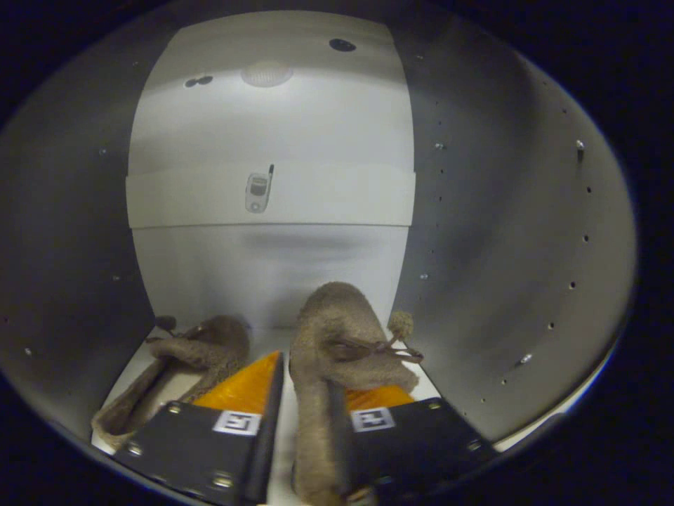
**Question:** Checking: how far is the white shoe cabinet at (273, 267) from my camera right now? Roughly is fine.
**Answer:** ~10 in

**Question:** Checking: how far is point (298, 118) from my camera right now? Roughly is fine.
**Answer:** ~8 in

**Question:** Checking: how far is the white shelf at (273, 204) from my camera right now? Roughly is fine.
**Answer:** ~9 in

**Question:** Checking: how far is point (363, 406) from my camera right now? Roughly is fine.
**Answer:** ~3 in

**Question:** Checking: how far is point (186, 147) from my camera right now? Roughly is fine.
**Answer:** ~7 in

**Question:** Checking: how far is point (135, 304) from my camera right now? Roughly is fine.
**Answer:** ~8 in

